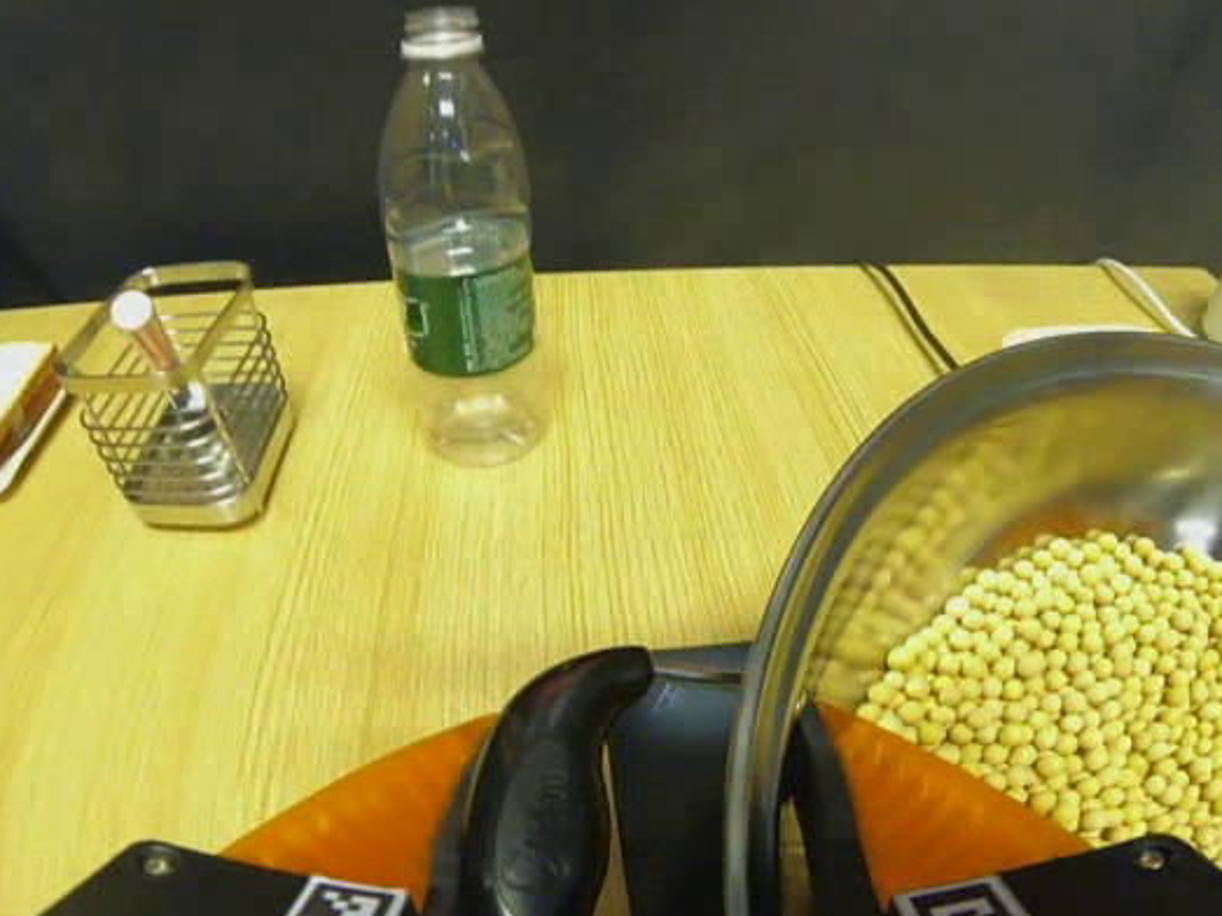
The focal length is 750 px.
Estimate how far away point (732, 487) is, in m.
0.338
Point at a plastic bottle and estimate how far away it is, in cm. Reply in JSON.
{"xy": [454, 192], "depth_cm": 28.4}
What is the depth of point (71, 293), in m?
0.588
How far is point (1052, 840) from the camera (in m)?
0.076
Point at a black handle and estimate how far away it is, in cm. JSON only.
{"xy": [538, 788], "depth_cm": 10.2}
